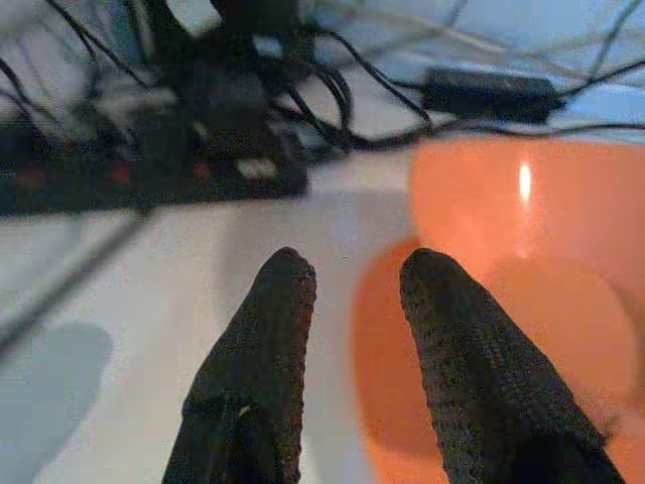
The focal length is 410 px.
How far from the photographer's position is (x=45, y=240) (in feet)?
0.834

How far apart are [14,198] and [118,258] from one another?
8.2cm

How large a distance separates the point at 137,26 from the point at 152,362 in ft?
1.284

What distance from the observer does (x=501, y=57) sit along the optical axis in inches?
16.49

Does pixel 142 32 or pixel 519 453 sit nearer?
pixel 519 453

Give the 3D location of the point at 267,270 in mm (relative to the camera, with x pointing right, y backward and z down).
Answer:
(-12, -89, 5)

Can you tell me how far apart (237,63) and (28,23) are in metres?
0.183

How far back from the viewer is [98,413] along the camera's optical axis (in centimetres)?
17.7

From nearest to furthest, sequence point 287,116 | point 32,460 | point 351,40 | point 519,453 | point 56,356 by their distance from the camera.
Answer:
point 519,453 < point 32,460 < point 56,356 < point 287,116 < point 351,40

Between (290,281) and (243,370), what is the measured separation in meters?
0.025

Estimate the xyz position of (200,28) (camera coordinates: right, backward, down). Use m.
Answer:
(-0.114, -0.380, -0.204)

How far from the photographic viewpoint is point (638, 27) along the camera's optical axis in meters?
0.366

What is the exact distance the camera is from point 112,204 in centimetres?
27.1

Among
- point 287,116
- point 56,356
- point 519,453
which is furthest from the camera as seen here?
point 287,116

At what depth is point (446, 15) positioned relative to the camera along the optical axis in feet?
1.372

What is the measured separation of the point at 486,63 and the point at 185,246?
1.197ft

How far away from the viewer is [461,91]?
0.409 metres

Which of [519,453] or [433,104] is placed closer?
[519,453]

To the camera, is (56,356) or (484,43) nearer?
(56,356)

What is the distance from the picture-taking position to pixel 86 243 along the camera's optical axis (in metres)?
0.253

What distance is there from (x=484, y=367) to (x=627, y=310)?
21.3 cm

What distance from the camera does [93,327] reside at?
0.209m

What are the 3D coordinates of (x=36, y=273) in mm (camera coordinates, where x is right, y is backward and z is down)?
(-163, -233, 15)
